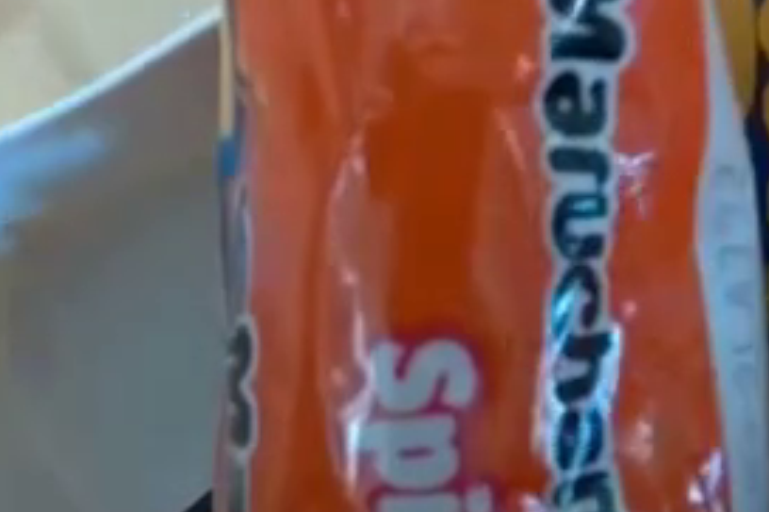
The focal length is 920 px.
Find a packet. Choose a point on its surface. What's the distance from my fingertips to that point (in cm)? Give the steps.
Where the fingertips would meet: at (412, 497), depth ~ 10.9 cm
Packet: at (499, 490), depth ~ 5.3 cm
Ahead = object depth - fingertip depth = 5.3 - 10.9 = -5.6 cm
Right of the fingertips ~ 0.0 cm
Down from the fingertips ~ -1.0 cm
Distance = sqrt(ahead**2 + right**2 + down**2) = sqrt((-5.6)**2 + 0.0**2 + (-1.0)**2) = 5.7 cm
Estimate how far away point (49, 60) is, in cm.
15.0
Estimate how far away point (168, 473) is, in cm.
15.5
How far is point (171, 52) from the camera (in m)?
0.150
